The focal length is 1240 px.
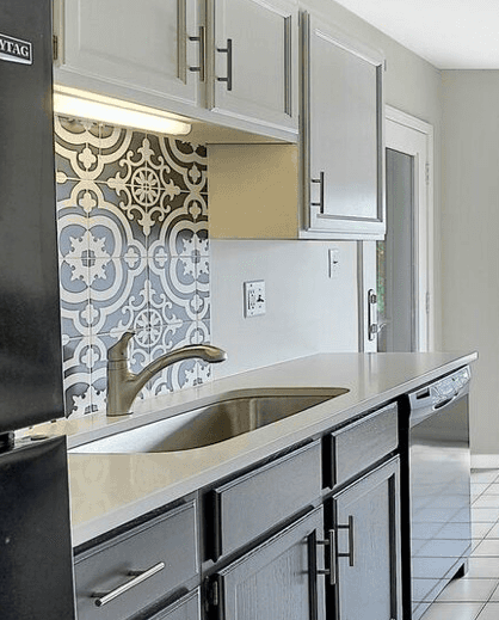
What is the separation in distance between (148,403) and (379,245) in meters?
3.22

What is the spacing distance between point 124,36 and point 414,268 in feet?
14.2

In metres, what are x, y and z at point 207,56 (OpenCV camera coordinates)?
(-0.10, -0.62, 3.07)

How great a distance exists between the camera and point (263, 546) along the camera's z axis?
250 cm

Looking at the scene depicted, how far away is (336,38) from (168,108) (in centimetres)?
143

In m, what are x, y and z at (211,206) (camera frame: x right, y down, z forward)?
(-0.12, -0.33, 3.95)

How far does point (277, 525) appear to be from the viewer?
2623mm

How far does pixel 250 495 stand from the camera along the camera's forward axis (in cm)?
243

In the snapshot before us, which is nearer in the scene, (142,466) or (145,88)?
(142,466)

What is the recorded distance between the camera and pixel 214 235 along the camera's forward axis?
13.0ft

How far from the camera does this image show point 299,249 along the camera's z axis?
16.4 feet

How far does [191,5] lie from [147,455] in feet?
3.91

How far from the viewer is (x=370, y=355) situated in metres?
4.84

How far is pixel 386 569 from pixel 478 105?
168 inches

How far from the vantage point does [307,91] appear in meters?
3.85

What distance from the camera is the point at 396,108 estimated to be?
640 cm

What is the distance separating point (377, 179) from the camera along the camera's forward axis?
462 cm

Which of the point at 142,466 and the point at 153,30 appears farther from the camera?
the point at 153,30

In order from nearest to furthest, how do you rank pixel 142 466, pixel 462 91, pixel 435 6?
pixel 142 466 < pixel 435 6 < pixel 462 91

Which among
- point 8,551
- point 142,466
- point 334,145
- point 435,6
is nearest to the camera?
point 8,551

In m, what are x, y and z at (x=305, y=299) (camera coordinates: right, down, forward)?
(0.23, -0.04, 5.06)

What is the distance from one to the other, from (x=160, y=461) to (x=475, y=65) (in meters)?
5.29

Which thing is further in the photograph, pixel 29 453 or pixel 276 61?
pixel 276 61
